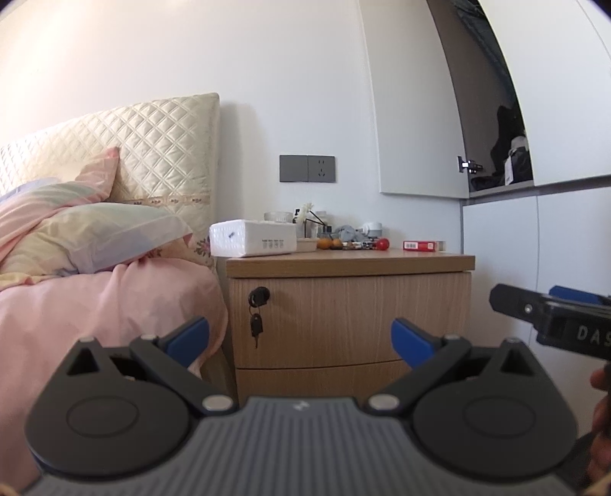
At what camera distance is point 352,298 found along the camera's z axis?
0.411 metres

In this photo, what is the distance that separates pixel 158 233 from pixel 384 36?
104.5 centimetres

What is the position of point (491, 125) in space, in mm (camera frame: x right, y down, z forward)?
(760, -518, 865)

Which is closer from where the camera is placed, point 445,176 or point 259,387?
point 259,387

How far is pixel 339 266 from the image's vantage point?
0.399 meters

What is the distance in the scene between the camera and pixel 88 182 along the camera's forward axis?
52.9cm

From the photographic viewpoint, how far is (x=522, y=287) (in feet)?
1.985

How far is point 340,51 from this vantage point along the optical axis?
828 mm

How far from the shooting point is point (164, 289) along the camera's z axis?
1.242ft

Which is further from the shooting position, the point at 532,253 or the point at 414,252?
the point at 532,253

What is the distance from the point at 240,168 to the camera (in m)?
0.826

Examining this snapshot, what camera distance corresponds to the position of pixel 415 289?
417 millimetres

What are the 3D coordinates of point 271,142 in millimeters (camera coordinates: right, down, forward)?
(-99, -348, 831)

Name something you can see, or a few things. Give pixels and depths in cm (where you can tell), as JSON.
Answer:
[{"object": "white tissue box", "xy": [252, 237], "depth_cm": 43.8}, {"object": "red ball", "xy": [383, 243], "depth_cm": 64.7}, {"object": "wooden nightstand", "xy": [349, 317], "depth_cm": 41.3}, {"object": "red packet", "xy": [419, 245]}, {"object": "key", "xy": [256, 324], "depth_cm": 38.0}]

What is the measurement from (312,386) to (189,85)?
959mm

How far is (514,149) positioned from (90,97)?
5.174 feet

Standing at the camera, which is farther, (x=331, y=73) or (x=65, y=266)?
(x=331, y=73)

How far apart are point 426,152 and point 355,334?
0.730 metres
